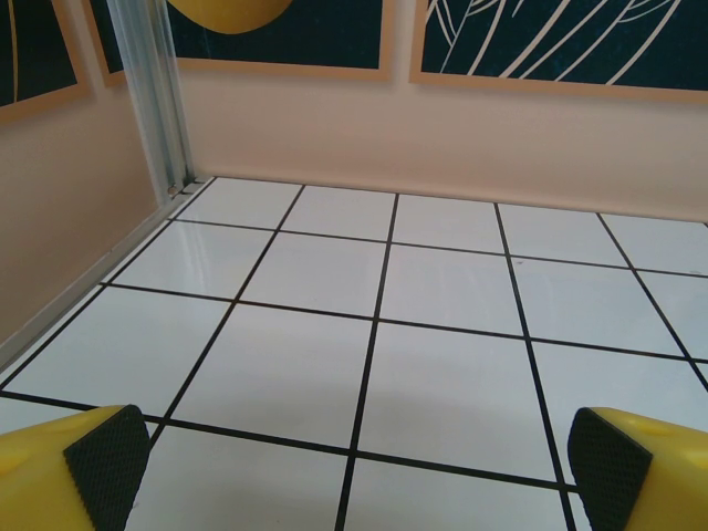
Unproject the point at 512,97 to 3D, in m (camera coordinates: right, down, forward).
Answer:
(0.158, -0.167, 0.427)

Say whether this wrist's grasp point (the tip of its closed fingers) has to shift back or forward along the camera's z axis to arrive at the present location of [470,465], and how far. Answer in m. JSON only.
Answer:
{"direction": "forward", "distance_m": 0.118}

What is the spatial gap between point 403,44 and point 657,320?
322 mm

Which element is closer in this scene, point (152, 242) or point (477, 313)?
point (477, 313)

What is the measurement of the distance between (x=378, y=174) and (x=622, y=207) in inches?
10.30

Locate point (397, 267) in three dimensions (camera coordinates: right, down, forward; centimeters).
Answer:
(3.6, -0.1, 34.8)

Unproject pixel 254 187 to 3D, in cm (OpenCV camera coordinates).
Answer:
(-10.3, -8.5, 46.3)

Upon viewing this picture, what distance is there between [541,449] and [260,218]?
296 millimetres

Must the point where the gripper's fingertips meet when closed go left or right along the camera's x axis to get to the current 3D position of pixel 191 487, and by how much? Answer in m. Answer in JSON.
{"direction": "left", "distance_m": 0.075}

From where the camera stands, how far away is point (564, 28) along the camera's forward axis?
0.39m

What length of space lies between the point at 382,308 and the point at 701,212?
384 mm

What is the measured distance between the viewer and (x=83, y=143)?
0.39 metres

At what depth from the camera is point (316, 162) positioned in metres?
0.50

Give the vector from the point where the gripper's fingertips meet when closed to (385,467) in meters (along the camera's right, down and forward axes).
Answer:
(0.015, 0.062, 0.116)

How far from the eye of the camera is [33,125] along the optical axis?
1.110 ft

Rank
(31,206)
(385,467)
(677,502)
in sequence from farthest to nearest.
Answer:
1. (31,206)
2. (385,467)
3. (677,502)

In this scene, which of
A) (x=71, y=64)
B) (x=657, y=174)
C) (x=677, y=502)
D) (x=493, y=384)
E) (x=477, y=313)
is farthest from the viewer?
(x=657, y=174)

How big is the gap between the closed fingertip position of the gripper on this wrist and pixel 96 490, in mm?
50

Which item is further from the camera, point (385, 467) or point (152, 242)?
point (152, 242)

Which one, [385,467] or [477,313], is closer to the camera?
[385,467]

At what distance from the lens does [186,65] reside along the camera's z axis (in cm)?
46.5

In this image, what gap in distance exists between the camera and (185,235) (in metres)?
0.38

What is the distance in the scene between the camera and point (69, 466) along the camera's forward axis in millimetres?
70

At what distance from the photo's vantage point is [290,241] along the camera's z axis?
1.234 feet

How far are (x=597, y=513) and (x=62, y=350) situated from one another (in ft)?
0.95

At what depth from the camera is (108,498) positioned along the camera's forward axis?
0.266 feet

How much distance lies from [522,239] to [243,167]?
32.2 centimetres
